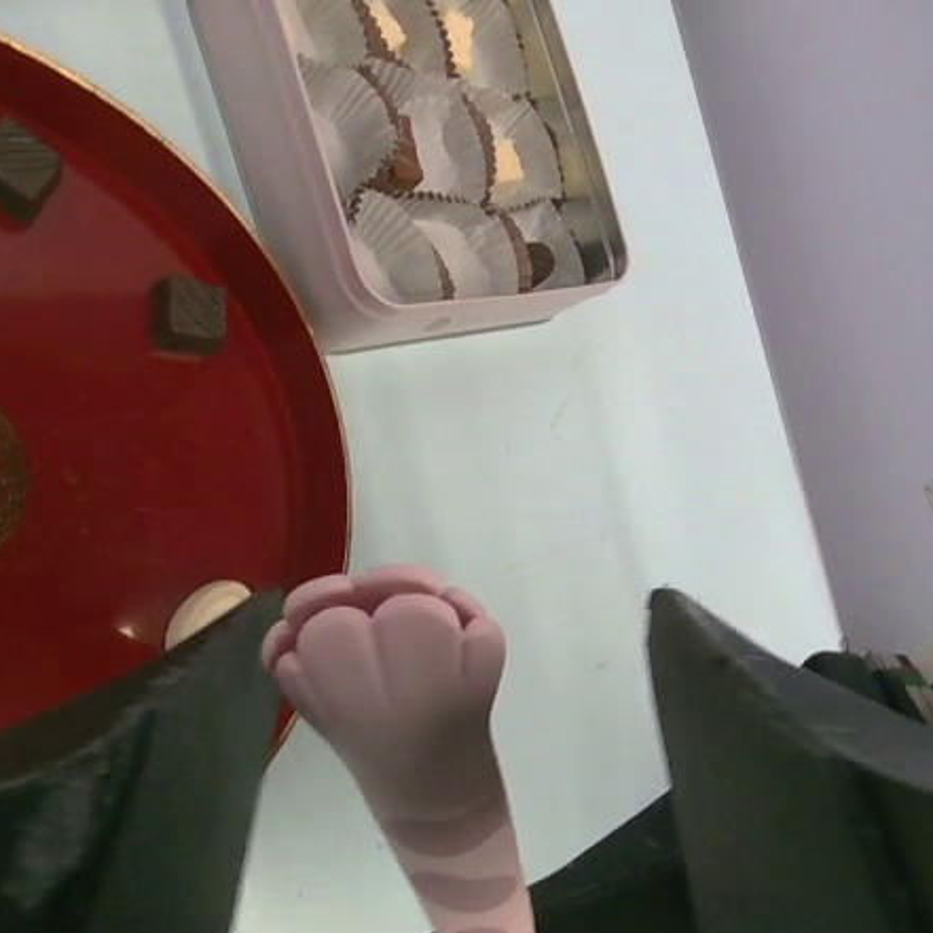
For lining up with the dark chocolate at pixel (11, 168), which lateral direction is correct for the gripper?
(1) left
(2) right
1
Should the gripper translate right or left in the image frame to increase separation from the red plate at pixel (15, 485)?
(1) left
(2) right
2
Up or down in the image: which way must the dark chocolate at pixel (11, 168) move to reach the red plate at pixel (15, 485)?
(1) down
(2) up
1
